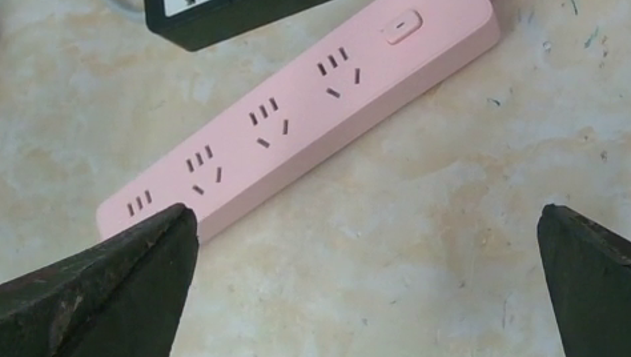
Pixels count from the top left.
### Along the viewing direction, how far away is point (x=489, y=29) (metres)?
0.243

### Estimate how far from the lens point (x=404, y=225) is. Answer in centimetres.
27.4

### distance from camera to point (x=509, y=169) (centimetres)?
25.4

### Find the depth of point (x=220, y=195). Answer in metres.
0.287

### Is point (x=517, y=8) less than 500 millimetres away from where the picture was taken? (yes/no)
yes

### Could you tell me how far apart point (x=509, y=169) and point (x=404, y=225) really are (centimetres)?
5.6

